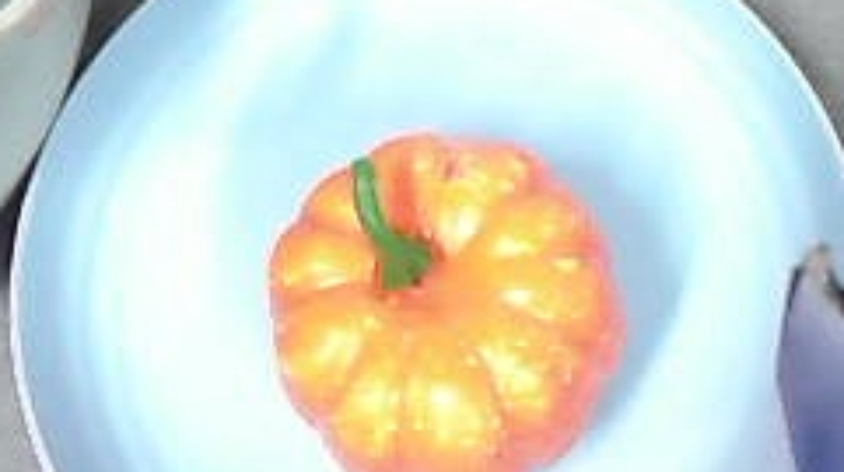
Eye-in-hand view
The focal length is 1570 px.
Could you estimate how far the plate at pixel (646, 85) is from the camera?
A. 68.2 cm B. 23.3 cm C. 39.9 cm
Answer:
C.
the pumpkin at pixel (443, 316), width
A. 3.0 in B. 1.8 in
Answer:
A.
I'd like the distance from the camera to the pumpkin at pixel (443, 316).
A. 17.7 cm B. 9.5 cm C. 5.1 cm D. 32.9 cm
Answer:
D.
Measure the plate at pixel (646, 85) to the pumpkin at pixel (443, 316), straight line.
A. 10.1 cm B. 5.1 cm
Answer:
A.
